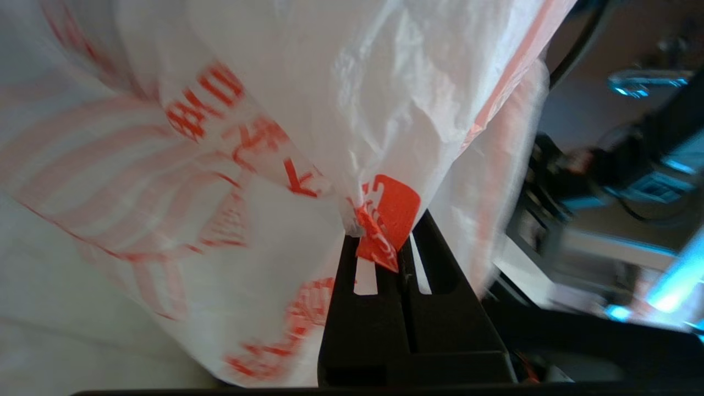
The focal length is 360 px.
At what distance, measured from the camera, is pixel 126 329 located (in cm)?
53.7

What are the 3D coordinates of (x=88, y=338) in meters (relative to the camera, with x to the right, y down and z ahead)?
(-0.369, 0.188, 0.496)

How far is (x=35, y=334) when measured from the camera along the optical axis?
0.445 meters

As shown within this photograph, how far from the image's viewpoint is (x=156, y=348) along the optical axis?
22.98 inches

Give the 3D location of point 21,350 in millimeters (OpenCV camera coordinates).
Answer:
(-406, 180, 438)

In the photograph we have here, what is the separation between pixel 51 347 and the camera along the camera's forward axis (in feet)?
1.516

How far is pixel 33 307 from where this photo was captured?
0.436 metres

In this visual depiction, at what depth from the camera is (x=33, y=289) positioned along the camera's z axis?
0.432 m

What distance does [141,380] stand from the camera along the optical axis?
1.879ft

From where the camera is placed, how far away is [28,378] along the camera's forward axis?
0.450 metres

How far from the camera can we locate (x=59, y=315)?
46.1 centimetres
